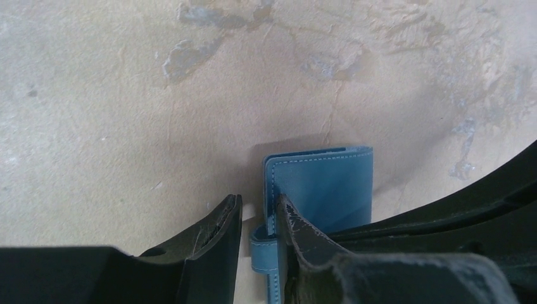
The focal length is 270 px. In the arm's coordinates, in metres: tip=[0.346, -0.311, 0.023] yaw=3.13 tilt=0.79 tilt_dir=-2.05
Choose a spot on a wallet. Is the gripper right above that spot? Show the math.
Wallet: at (323, 177)
Going straight down, the gripper lands at: (251, 195)
Error right in the image ≈ 0.040 m
Error up in the image ≈ 0.009 m
Image right, in the arm's axes = (cos(yaw), sin(yaw)) = (cos(3.13), sin(3.13)) = (-1.000, 0.012)
Image up, in the arm's axes = (-sin(yaw), cos(yaw)) = (-0.012, -1.000)
Move = error right * image right + error up * image up = 0.040 * (-1.000, 0.012) + 0.009 * (-0.012, -1.000) = (-0.040, -0.009) m
New position = tip + move = (0.346, -0.311) + (-0.040, -0.009) = (0.306, -0.320) m
Distance to move = sqrt((-0.040)^2 + (-0.009)^2) = 0.041 m
Lined up (within 0.02 m)? 0.041 >= 0.02, so no
